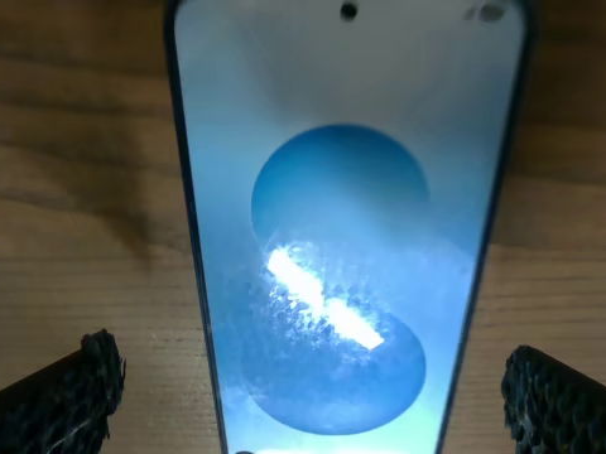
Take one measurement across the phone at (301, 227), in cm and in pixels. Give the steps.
Actual size ≈ 7.7 cm
Edges: (191, 227), (489, 227)
Size in pixels = 489 − 191 = 298 px
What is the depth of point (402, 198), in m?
0.101
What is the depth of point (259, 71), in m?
0.089
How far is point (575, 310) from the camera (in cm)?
12.4
